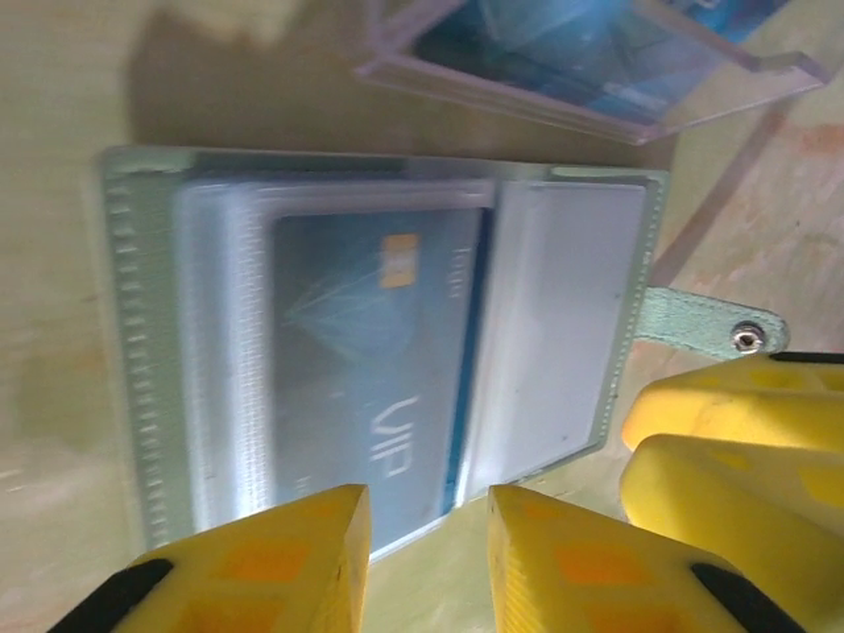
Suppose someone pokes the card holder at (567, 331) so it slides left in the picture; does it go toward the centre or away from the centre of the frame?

Toward the centre

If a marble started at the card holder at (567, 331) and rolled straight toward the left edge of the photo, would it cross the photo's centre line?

Yes

